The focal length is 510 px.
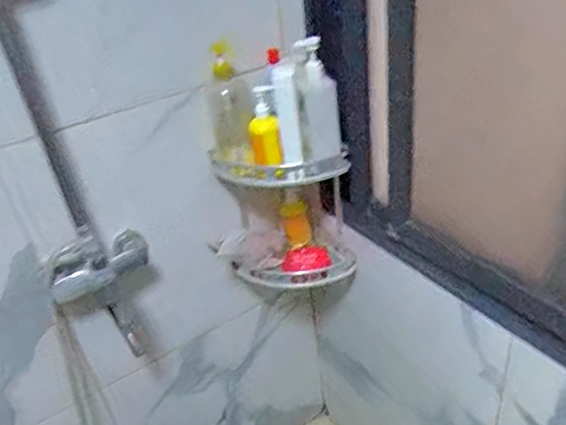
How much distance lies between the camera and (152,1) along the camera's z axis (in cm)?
68.8

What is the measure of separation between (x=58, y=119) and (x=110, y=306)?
1.277 feet

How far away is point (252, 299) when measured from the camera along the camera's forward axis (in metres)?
1.363

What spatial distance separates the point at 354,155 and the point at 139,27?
0.476 m

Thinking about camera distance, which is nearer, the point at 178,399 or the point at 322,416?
the point at 178,399

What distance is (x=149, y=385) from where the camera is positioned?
123.3 cm

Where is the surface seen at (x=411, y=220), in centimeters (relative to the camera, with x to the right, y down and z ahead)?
(23.9, 1.5, 94.4)

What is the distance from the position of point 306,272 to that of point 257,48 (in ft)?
1.562

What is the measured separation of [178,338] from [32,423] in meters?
0.348

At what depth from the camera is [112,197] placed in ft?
3.784

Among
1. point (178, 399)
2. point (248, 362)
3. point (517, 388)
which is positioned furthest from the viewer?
point (248, 362)

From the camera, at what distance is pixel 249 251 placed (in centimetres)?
121.7

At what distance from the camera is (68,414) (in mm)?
1114

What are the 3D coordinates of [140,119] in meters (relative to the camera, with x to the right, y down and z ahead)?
(-0.282, -0.184, 1.006)

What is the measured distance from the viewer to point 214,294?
1.272 m

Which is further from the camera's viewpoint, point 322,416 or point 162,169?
point 322,416

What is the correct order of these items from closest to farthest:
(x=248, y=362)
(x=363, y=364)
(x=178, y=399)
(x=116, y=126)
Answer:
(x=116, y=126) → (x=178, y=399) → (x=248, y=362) → (x=363, y=364)

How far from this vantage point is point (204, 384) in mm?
1395

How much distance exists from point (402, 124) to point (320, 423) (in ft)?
3.842

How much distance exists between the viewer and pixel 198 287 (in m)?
1.232

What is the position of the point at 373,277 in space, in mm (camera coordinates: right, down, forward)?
(279, 199, 1569)

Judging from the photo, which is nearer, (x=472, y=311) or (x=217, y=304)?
(x=472, y=311)

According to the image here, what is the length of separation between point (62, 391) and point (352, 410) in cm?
93.5
